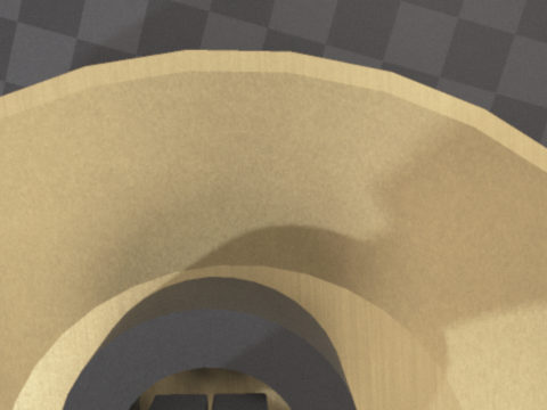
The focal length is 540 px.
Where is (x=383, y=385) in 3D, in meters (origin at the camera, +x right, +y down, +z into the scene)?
(0.022, 0.037, 0.110)

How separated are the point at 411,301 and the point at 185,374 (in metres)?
0.047

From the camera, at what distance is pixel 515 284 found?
0.097 meters

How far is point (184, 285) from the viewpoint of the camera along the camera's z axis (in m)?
0.103

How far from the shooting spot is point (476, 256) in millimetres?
97

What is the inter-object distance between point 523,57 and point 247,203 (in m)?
0.060

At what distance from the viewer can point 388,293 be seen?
10.6cm

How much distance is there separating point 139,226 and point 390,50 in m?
0.058

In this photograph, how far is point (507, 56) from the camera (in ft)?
0.347

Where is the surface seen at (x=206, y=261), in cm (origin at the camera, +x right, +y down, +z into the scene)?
(-1.3, 1.1, 10.5)

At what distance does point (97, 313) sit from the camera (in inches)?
4.20

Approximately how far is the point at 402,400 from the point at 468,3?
0.259 ft

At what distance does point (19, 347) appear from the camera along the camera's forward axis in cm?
10.5

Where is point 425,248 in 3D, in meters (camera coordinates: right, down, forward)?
(0.028, 0.008, 0.099)

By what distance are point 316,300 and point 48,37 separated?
2.85 inches

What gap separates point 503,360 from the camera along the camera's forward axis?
0.105 m

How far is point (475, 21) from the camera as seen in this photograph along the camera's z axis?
105 millimetres

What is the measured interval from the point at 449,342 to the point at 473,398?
0.044 feet
